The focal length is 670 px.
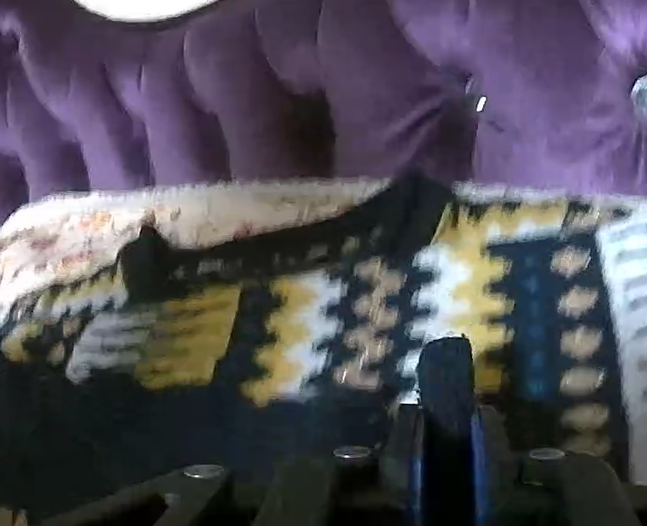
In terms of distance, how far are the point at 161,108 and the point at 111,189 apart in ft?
0.346

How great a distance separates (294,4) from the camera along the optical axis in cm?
35.9

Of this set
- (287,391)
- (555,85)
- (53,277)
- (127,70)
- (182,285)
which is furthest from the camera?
(127,70)

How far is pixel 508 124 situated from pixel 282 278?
0.411ft

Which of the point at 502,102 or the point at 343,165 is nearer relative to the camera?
the point at 502,102

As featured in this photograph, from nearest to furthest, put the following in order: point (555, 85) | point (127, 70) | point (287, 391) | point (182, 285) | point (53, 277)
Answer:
point (287, 391) < point (555, 85) < point (182, 285) < point (53, 277) < point (127, 70)

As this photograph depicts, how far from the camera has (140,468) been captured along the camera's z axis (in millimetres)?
212

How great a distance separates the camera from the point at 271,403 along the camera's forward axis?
217mm

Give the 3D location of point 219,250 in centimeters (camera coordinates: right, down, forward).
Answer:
(-5.5, -0.6, 35.6)

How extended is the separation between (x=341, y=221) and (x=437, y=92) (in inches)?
3.11

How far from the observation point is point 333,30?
34.2cm

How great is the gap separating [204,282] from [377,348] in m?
0.142

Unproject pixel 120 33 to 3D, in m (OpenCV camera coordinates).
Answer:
(-0.168, -0.180, 0.504)

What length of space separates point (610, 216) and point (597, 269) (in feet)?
0.167

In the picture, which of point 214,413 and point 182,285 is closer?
point 214,413

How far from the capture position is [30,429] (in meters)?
0.252

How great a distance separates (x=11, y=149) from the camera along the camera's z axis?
1.989ft

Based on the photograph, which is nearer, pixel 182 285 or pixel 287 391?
pixel 287 391

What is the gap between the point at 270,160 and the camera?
422 millimetres

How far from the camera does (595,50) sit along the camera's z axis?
258 mm

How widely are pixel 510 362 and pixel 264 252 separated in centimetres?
17.5

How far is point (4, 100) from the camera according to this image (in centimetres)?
58.5

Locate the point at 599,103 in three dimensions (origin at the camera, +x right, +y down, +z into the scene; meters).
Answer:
(0.116, -0.069, 0.267)
